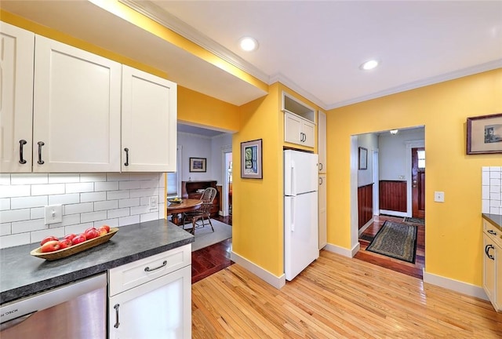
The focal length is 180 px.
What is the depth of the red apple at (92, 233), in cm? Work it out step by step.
Opposite edges: (84, 235), (99, 231)
Physical size ~ 9.1 cm
Apparent size = sqrt((99 - 84)**2 + (235 - 231)**2) = 16 px
Distance = focal length * physical size / apparent size = 180 * 9.1 / 16 = 102.4 cm
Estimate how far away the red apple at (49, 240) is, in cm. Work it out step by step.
Opposite edges: (40, 244), (58, 238)
Physical size ~ 10.5 cm
Apparent size = sqrt((58 - 40)**2 + (244 - 238)**2) = 19 px
Distance = focal length * physical size / apparent size = 180 * 10.5 / 19 = 99.5 cm
